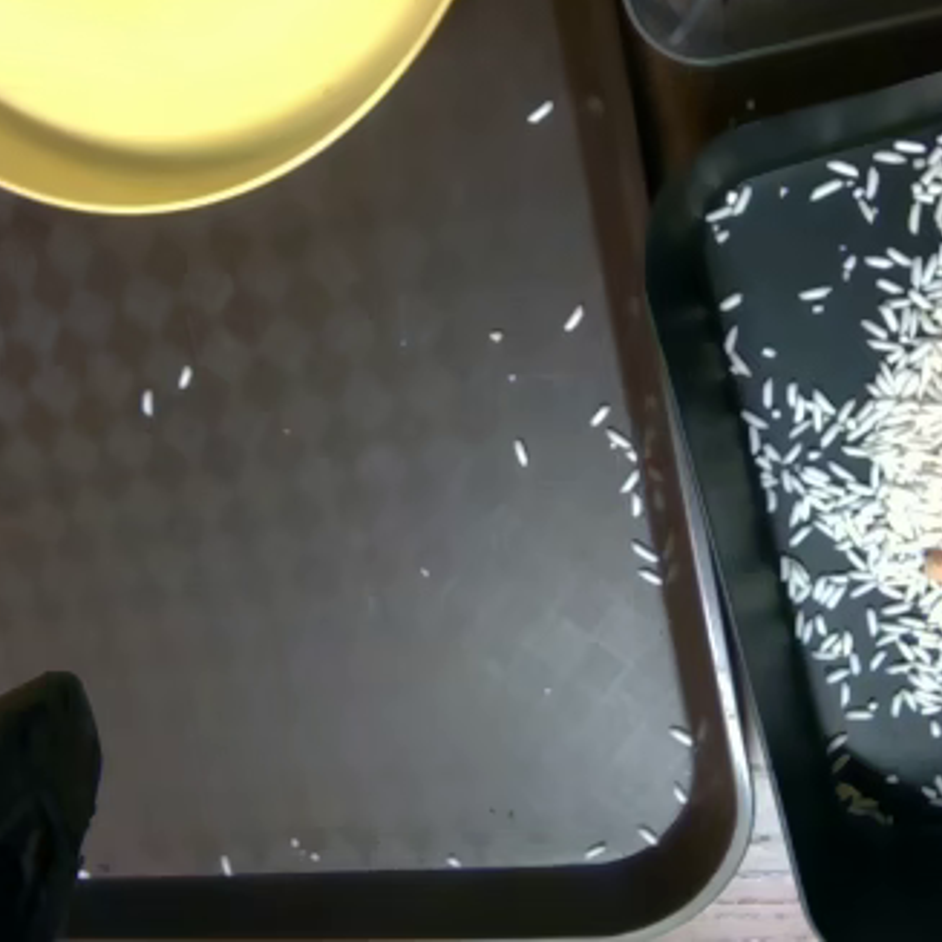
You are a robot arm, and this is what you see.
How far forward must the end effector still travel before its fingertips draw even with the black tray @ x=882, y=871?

About 3.6 in

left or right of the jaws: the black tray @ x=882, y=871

Right

